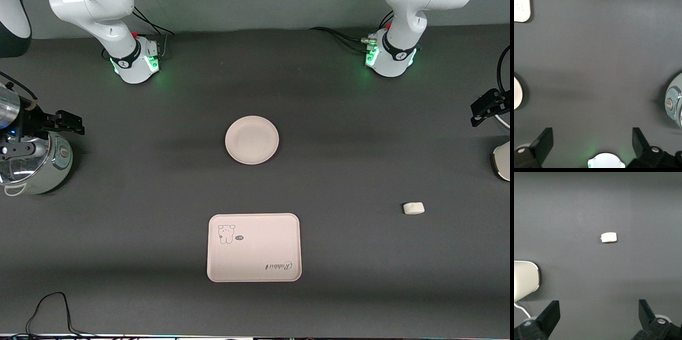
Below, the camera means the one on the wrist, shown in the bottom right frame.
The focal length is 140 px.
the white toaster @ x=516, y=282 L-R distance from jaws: left 0.298 m
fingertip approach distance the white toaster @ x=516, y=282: 0.282 m
